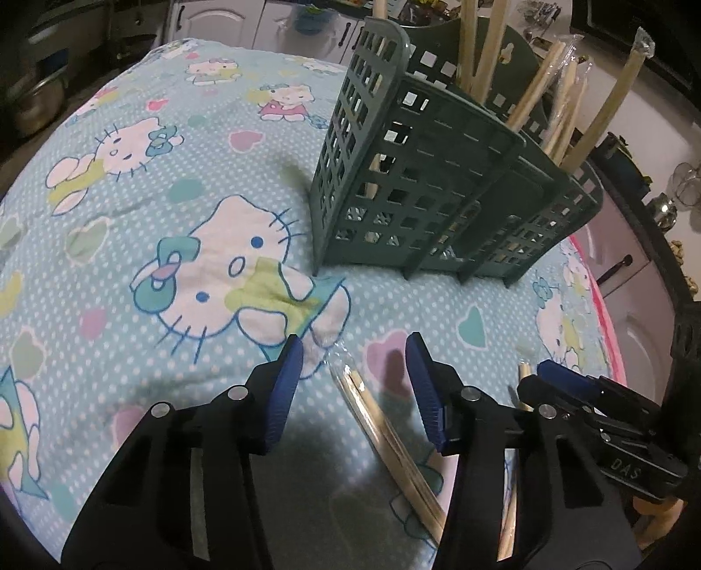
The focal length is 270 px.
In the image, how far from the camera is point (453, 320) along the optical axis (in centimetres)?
15.8

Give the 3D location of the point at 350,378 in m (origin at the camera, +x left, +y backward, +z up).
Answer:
(0.000, -0.117, -0.045)

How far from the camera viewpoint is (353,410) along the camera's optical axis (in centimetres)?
10.9

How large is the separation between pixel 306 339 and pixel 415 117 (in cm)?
10.1

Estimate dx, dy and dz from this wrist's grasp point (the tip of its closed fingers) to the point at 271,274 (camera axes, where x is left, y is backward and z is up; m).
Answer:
(0.039, 0.000, 0.037)

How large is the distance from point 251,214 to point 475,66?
6.07 inches

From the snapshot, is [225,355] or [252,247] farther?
[252,247]

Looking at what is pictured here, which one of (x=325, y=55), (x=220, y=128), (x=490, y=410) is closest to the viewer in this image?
(x=490, y=410)

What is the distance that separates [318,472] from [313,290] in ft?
0.28

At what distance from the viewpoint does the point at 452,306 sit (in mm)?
164

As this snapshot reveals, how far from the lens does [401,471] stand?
9.7 centimetres

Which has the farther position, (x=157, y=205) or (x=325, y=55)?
(x=325, y=55)

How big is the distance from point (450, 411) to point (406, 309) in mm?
79

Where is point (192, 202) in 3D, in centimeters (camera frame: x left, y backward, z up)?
(9.3, -13.6, 4.5)

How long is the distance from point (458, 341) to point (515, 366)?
5.5cm

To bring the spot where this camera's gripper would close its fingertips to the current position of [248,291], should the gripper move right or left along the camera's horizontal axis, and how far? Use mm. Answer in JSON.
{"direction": "left", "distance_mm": 48}

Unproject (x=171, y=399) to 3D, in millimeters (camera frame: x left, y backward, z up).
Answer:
(71, -83, -48)

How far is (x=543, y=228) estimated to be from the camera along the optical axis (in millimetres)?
145

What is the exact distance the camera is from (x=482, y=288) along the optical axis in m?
0.18

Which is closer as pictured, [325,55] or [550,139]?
[550,139]

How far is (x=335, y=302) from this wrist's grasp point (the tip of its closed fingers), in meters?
0.02

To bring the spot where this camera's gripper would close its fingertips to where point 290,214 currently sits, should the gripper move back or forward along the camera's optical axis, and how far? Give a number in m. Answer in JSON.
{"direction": "forward", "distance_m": 0.026}

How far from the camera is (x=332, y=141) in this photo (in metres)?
0.13

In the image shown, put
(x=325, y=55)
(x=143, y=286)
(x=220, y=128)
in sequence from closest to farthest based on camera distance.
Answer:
(x=143, y=286)
(x=220, y=128)
(x=325, y=55)

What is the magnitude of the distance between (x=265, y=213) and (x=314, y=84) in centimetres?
27.4

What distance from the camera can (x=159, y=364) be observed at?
0.09 meters

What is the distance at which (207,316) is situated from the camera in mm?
107
